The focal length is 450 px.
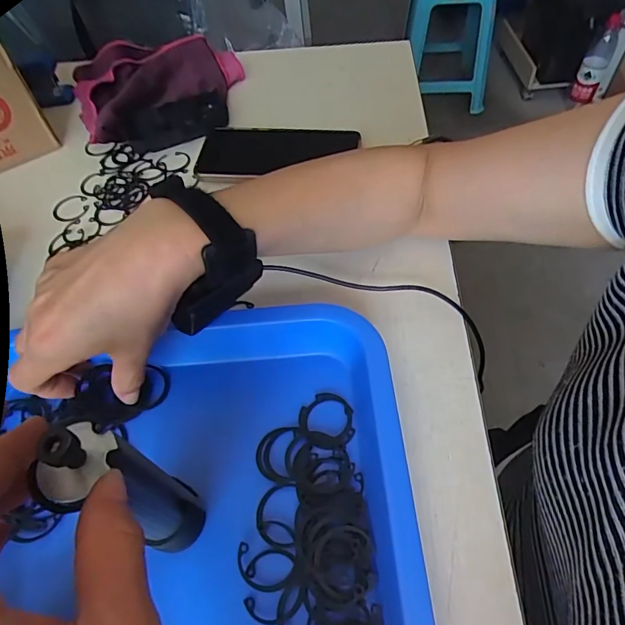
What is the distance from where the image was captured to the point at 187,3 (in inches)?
24.64

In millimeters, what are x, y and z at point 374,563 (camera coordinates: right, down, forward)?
(34, 139, 248)

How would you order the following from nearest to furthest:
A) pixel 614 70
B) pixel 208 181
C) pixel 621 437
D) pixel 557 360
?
pixel 621 437
pixel 208 181
pixel 557 360
pixel 614 70

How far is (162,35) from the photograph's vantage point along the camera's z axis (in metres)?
0.687

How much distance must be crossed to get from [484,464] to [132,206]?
38.4 centimetres

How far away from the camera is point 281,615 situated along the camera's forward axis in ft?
0.788

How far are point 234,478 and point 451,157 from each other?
0.271 m

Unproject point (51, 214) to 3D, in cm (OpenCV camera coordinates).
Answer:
(-25.6, -9.6, 43.8)

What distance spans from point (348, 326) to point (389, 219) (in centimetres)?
9.1

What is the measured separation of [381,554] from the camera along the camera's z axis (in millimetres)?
250

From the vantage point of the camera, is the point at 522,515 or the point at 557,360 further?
the point at 557,360

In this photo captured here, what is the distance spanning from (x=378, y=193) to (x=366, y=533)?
220mm

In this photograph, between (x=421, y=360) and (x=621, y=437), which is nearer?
(x=621, y=437)

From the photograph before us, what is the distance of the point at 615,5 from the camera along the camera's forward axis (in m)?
1.509

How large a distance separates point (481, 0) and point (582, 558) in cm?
185.8

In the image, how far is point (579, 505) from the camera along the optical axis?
0.217m

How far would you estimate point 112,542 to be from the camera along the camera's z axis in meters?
0.139

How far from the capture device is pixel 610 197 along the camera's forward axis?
0.748ft

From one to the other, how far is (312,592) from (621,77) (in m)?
2.115

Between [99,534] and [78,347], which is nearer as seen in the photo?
[99,534]

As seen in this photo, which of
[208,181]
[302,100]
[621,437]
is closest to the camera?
[621,437]

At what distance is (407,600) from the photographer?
0.238 meters

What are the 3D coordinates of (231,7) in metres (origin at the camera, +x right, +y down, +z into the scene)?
(-0.124, -0.468, 0.685)
